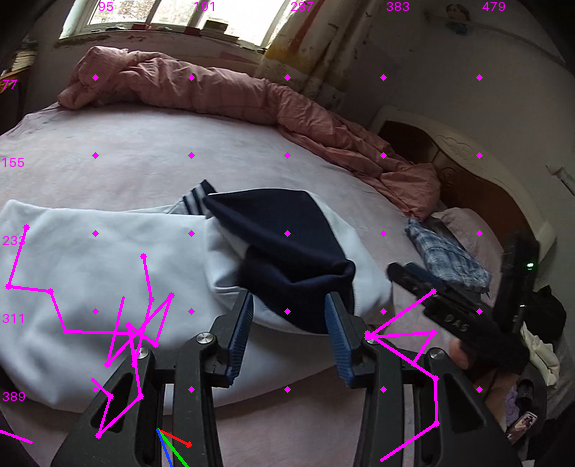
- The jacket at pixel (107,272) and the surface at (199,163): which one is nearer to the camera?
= jacket at pixel (107,272)
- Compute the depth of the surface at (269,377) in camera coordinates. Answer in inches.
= 5.4
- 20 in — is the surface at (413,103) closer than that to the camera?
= nope
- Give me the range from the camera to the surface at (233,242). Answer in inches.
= 6.8
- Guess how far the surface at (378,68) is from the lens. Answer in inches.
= 43.1
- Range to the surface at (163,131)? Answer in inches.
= 17.7
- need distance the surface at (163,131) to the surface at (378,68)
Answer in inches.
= 58.2
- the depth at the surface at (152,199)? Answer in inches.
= 10.0
